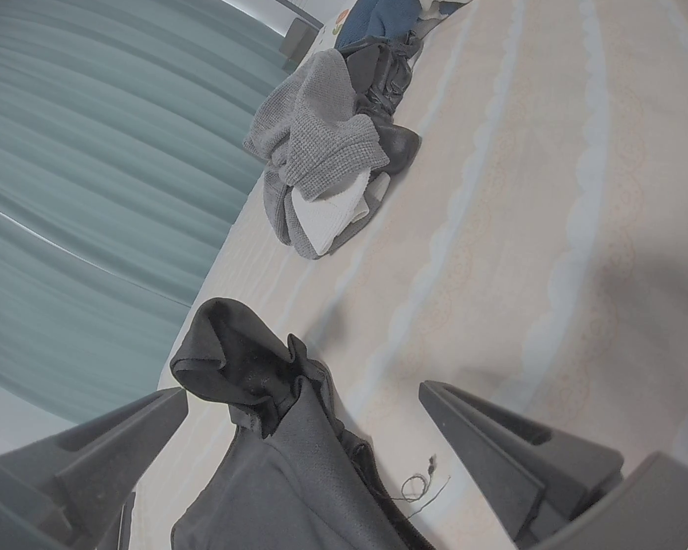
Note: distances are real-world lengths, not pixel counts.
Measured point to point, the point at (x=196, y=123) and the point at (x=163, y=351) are 1465 millimeters apart.
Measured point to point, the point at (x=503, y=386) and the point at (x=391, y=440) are 65 millimeters apart.
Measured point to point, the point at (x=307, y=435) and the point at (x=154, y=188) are 1475 millimeters apart.
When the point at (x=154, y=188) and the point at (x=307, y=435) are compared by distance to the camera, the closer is the point at (x=307, y=435).
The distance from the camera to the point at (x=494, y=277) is 125 millimeters.
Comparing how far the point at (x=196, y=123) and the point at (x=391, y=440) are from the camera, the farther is the point at (x=196, y=123).
